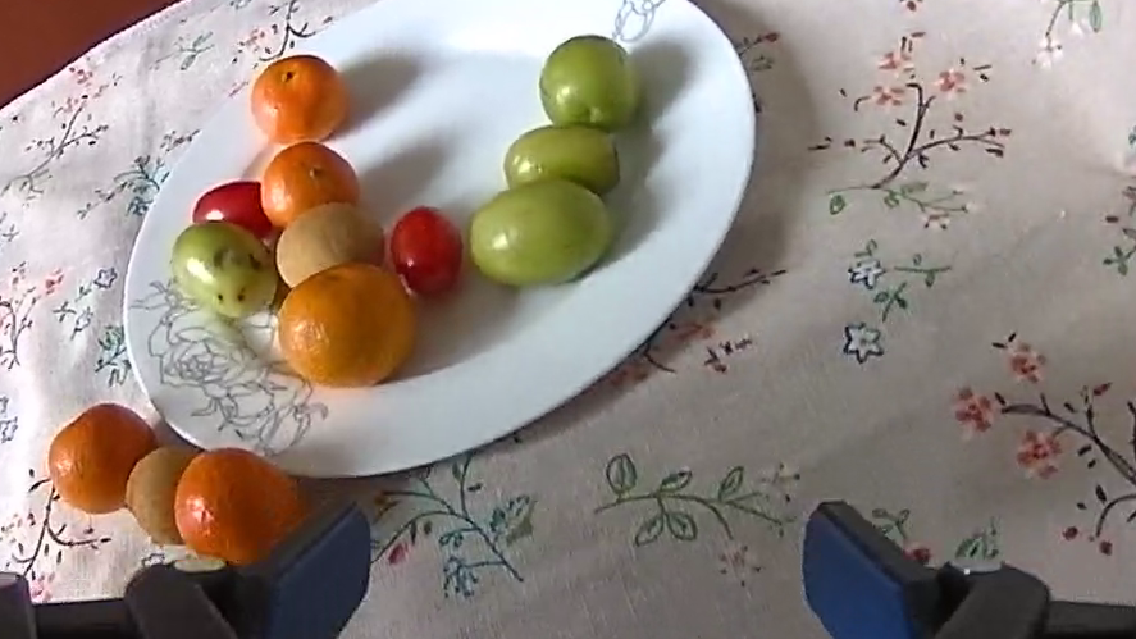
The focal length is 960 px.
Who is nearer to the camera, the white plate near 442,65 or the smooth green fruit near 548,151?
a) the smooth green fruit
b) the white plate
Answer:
a
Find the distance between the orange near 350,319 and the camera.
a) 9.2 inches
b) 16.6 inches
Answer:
a
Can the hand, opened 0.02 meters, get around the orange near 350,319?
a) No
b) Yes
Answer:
a
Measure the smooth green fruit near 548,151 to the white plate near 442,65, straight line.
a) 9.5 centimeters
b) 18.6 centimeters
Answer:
a
